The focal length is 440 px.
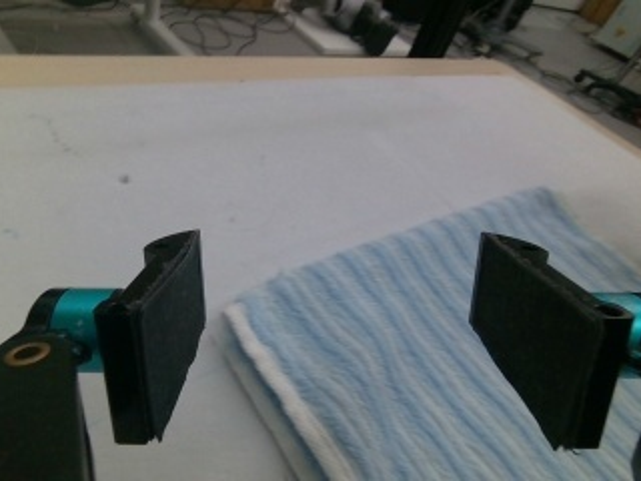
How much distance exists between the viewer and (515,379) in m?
0.09

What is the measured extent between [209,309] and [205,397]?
0.126 ft

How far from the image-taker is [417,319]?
0.701 feet

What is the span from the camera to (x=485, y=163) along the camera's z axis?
358 millimetres

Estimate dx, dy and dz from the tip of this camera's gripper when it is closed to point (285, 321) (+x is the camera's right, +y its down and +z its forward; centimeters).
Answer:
(-1.9, 2.8, 7.4)

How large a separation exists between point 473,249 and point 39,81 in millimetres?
284

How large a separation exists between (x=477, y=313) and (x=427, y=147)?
263 millimetres

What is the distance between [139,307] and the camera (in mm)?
66

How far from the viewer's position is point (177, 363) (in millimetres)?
81

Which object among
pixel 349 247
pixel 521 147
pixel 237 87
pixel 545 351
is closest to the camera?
pixel 545 351

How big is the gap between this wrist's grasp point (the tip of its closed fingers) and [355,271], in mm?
110

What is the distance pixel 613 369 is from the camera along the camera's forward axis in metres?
0.07

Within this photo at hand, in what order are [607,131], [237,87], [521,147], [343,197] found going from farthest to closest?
1. [607,131]
2. [521,147]
3. [237,87]
4. [343,197]

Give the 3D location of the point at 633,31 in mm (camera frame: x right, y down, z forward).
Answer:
(2384, -1598, 3430)

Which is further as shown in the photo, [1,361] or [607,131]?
[607,131]

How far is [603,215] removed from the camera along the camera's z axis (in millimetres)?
358

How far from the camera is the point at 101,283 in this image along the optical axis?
0.17m

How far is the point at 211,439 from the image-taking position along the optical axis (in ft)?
0.47

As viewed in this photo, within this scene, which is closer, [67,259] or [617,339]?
[617,339]

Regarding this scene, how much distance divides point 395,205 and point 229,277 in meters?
0.13

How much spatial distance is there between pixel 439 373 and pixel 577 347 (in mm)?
130

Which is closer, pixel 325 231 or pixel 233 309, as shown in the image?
pixel 233 309

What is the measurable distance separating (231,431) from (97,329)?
0.10 meters

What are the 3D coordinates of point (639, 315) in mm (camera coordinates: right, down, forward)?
(53, 13, 75)

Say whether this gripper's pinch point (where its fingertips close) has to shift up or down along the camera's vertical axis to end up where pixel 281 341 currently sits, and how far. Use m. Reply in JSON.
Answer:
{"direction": "down", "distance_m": 0.035}

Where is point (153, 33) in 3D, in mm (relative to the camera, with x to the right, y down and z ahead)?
(-656, -812, 1659)

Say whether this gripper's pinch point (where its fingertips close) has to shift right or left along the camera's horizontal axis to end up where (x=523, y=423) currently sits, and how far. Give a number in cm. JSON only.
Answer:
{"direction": "right", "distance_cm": 8.3}
